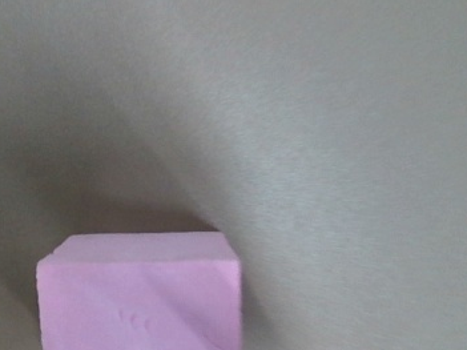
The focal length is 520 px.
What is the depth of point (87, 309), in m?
0.155
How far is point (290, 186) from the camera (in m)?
0.207
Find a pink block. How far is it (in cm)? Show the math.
Position in the image: (137, 309)
Edge pixels: (43, 340), (239, 336)
Apparent size = √((239 - 43)² + (340 - 336)²) = 196 px
Actual size ≈ 5.9 cm
Distance = focal length × actual size / apparent size = 520 × 5.9 / 196 = 15.7 cm
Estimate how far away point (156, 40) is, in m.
0.202
